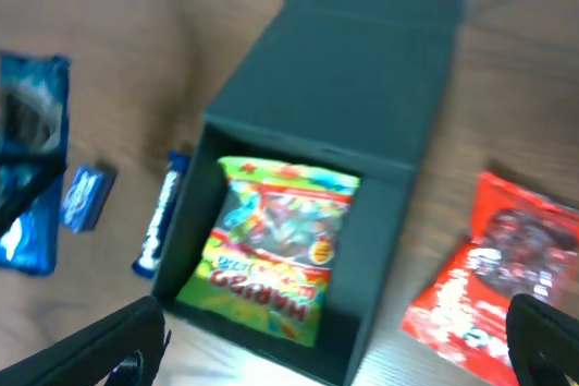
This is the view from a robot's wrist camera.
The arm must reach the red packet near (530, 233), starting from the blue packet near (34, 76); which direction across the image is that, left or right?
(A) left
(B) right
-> B
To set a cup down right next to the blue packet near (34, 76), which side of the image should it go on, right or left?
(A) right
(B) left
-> B
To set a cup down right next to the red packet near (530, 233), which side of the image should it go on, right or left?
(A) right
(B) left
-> A
